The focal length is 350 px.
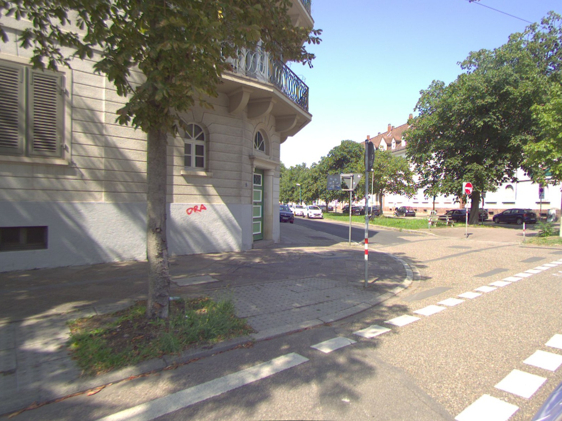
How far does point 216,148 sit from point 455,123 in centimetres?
1926

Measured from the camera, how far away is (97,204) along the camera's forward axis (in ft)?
25.0

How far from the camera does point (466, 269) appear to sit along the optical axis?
8467 mm

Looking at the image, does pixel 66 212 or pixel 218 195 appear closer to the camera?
pixel 66 212

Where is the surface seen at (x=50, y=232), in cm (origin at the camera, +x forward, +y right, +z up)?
(713, -457, -43)

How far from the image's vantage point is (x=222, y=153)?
381 inches

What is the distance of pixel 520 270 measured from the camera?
818 centimetres

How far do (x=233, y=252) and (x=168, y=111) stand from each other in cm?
576

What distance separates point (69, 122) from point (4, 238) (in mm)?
2446

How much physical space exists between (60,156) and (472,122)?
23858 mm

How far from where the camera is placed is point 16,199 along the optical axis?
6848mm

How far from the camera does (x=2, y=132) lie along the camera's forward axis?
666 cm

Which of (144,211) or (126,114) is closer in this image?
(126,114)

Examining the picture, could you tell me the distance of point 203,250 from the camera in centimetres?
938

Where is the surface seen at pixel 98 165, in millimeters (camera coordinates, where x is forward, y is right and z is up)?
(7644, -3914, 939)

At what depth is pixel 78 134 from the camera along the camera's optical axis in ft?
24.2

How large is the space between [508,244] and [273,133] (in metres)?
10.5

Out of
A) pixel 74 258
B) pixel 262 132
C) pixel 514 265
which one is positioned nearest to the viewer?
pixel 74 258

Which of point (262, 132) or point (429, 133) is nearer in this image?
point (262, 132)

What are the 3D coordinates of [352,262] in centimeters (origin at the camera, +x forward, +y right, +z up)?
(924, 192, -134)

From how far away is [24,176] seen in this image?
271 inches

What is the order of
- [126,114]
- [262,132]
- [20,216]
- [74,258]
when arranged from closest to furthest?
1. [126,114]
2. [20,216]
3. [74,258]
4. [262,132]

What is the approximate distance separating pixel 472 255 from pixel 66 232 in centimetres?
1097
